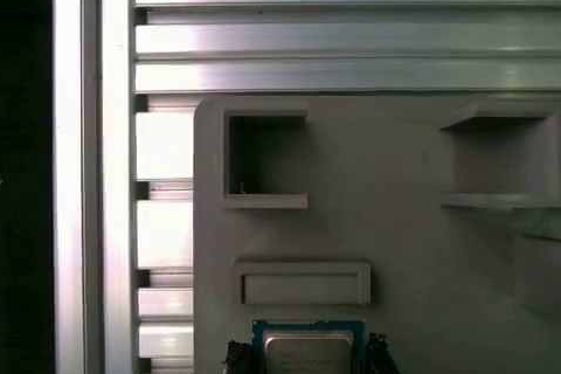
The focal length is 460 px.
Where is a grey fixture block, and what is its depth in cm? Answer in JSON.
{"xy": [508, 143], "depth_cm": 19.4}
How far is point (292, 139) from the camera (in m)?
0.20
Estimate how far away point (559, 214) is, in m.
0.20
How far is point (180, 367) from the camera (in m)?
0.21
